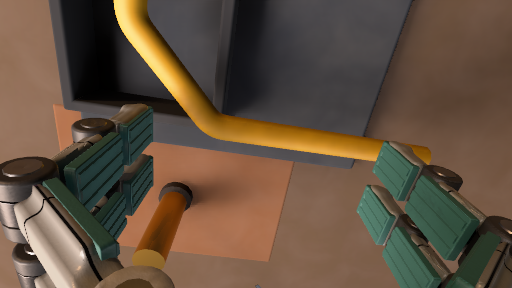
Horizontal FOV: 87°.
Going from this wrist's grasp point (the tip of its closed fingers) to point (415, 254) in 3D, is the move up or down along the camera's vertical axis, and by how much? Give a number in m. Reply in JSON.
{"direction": "down", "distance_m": 0.034}

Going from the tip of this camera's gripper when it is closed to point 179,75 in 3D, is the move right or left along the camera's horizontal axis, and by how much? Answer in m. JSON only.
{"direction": "left", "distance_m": 0.046}

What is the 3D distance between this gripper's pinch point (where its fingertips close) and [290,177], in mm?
120

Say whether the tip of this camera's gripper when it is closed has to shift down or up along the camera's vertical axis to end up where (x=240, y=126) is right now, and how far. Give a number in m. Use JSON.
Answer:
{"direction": "up", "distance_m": 0.021}

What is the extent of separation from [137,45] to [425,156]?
0.635 feet

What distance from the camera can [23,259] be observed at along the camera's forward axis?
0.080m

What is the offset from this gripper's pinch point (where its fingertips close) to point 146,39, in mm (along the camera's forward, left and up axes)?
(-12, 60, 64)

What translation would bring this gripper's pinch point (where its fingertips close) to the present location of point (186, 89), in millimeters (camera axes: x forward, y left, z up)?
(-1, 43, 41)

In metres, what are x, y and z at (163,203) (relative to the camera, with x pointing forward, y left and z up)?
(0.239, 0.082, -0.053)

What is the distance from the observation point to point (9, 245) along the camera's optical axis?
0.297m

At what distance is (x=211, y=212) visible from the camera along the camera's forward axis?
279mm

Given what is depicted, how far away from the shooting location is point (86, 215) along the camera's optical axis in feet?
0.207

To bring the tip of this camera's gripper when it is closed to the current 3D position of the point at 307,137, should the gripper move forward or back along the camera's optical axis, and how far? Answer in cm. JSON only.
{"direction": "forward", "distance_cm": 2.0}

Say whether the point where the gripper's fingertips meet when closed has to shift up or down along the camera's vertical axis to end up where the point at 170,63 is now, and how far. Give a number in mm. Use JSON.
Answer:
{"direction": "up", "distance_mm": 53}

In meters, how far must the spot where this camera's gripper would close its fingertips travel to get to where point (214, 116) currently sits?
0.040

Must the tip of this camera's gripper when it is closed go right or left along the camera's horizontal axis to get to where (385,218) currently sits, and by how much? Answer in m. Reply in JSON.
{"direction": "right", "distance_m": 0.059}

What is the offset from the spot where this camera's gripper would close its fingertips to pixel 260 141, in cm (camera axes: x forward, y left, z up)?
(1.6, 0.2, 1.2)

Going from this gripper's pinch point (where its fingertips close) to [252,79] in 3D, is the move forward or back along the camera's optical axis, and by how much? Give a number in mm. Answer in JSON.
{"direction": "forward", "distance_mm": 61}
